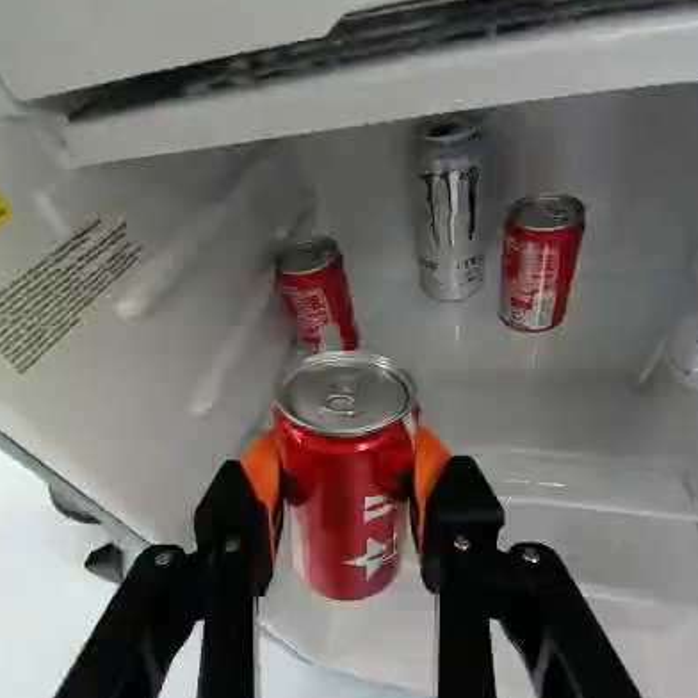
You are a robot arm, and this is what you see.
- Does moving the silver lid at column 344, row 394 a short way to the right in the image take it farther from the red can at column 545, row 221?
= no
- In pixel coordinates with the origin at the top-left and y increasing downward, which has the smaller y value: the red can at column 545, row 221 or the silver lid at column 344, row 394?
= the red can
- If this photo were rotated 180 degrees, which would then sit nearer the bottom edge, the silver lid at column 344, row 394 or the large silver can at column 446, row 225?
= the large silver can
